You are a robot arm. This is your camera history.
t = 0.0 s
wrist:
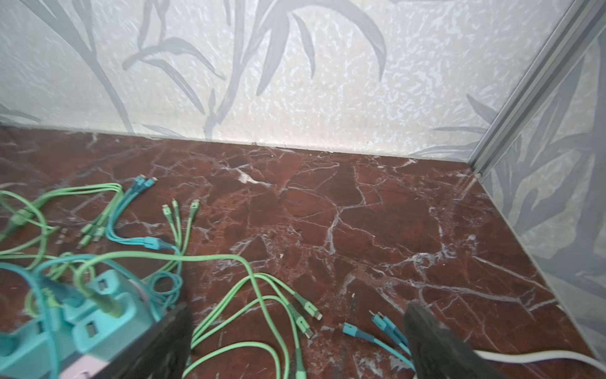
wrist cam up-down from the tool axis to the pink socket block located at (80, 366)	down: 0.127 metres
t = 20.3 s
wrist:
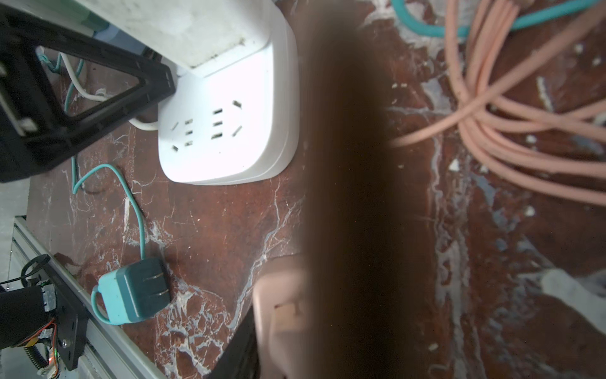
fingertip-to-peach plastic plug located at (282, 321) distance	0.033 metres
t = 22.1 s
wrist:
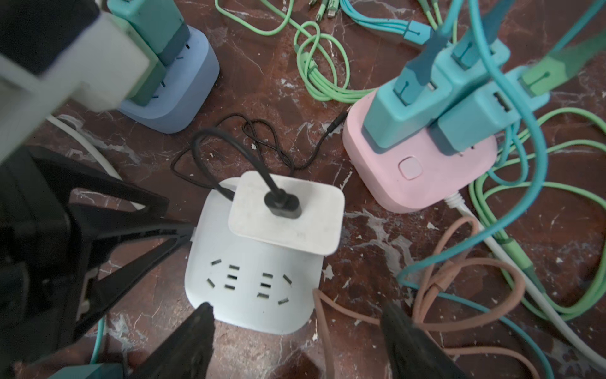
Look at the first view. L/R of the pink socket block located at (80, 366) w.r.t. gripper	left
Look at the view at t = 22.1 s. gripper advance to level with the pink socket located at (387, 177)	0.087 metres
